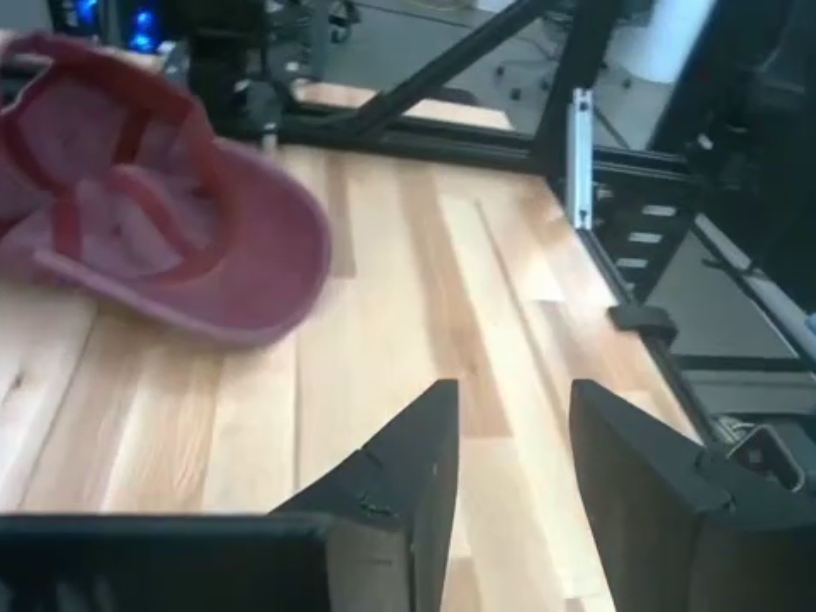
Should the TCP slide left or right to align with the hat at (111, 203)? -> Left
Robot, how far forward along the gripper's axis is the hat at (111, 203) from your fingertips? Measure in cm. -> 30 centimetres
